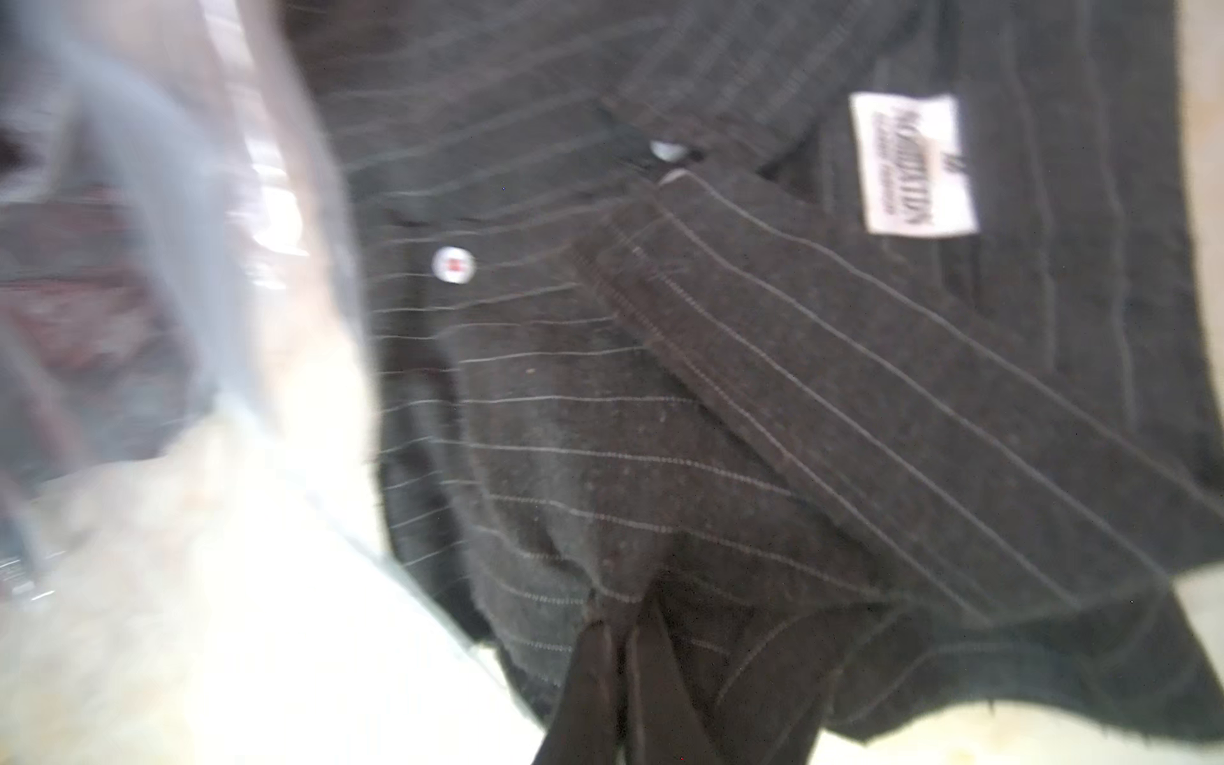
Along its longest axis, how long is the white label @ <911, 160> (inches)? Best guess, 1.2 in.
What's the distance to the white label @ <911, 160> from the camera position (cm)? The depth is 9.7 cm.
